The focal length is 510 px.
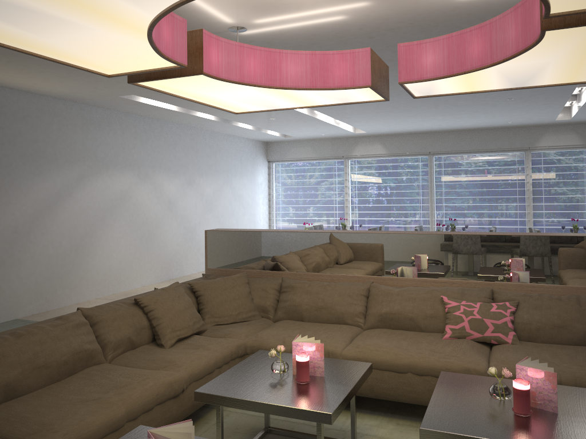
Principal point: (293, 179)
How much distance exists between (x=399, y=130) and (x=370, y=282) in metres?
6.39

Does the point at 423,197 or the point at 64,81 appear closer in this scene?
the point at 64,81

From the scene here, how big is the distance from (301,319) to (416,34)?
2286 millimetres

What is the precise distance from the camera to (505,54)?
7.60 ft

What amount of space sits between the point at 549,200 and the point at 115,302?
8.35 m

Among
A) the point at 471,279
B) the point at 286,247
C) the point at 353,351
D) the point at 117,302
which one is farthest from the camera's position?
the point at 286,247

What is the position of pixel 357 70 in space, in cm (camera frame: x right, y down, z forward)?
(37, -62, 287)

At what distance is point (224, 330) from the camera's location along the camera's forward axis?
133 inches

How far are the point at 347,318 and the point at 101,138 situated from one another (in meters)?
4.62

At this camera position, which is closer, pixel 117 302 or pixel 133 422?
pixel 133 422

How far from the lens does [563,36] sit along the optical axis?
200 cm

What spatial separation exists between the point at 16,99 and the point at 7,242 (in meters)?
1.56

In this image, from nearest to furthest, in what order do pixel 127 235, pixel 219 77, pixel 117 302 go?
1. pixel 219 77
2. pixel 117 302
3. pixel 127 235

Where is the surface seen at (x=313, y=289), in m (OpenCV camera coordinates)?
(0.15, 0.79, 3.62)

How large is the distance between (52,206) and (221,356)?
392cm

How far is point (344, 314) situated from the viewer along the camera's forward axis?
136 inches

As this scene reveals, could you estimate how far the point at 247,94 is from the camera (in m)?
3.05

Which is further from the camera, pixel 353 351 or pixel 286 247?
pixel 286 247

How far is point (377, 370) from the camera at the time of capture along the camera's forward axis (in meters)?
2.87

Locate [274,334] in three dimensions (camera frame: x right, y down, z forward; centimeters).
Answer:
(-12, 100, 325)

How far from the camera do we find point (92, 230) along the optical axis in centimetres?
652

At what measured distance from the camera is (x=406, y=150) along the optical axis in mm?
10099

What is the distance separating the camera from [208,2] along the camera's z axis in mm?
3136
